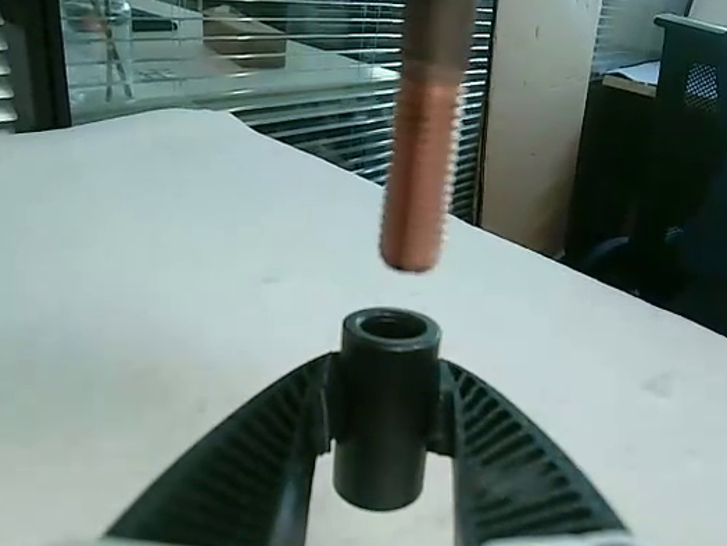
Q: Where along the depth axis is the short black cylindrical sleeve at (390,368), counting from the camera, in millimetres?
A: The camera is 125 millimetres from the short black cylindrical sleeve at (390,368).
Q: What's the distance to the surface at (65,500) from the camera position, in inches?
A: It's 10.2 inches away.
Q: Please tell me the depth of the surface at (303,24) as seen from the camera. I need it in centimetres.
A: It's roughly 87.5 centimetres from the lens.
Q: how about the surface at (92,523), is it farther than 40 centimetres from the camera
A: No
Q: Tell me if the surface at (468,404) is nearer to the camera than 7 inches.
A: Yes
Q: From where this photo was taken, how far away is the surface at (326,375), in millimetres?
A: Maybe 128 millimetres.
